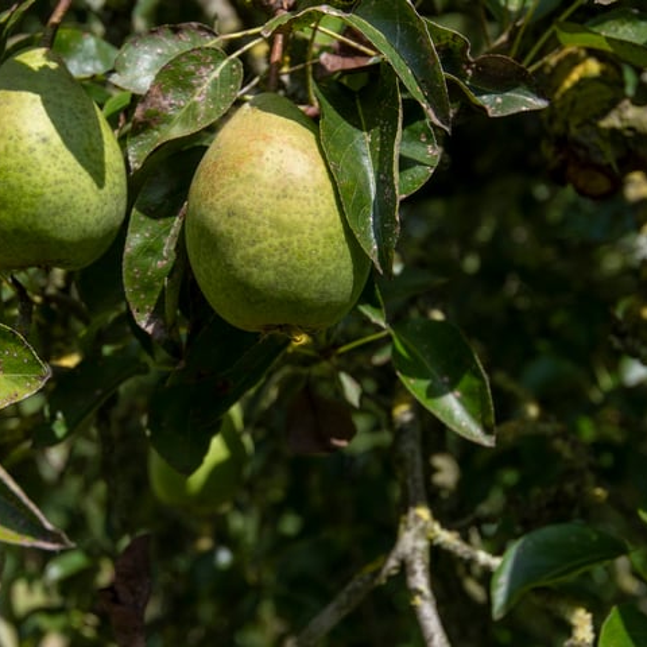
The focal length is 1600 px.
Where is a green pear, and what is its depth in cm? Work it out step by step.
Pixel: (271, 225)
Opposite edges: (247, 104), (295, 330)
Apparent size = √((295 − 247)² + (330 − 104)²) = 231 px
Actual size ≈ 8.2 cm
Distance = focal length × actual size ÷ apparent size = 1600 × 8.2 ÷ 231 = 56.8 cm
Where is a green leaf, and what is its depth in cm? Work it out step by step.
Pixel: (365, 159)
Opposite edges: (357, 92), (382, 272)
Apparent size = √((382 − 357)² + (272 − 92)²) = 182 px
Actual size ≈ 6.5 cm
Distance = focal length × actual size ÷ apparent size = 1600 × 6.5 ÷ 182 = 57.1 cm
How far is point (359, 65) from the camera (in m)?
0.620
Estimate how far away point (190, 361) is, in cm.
66.4
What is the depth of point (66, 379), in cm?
72.7
